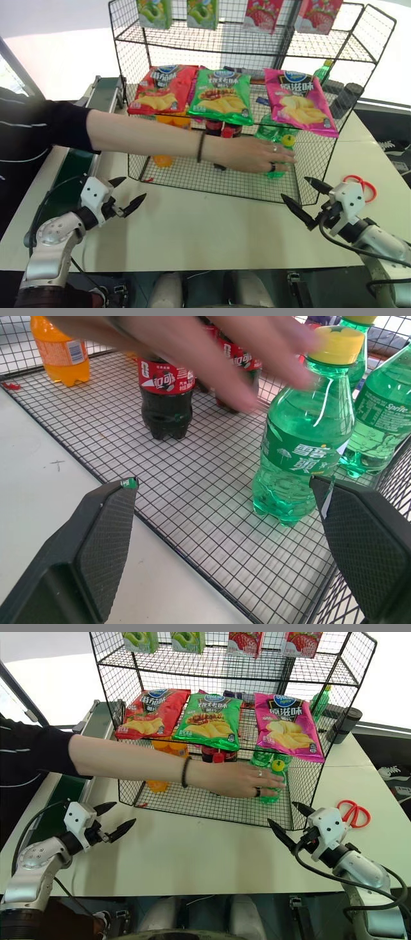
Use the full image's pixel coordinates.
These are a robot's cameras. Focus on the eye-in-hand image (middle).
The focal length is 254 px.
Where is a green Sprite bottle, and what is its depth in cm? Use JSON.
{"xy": [302, 437], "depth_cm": 16.9}
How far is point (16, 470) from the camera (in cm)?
26.5
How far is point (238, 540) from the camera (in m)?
0.234
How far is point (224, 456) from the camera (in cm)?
31.4
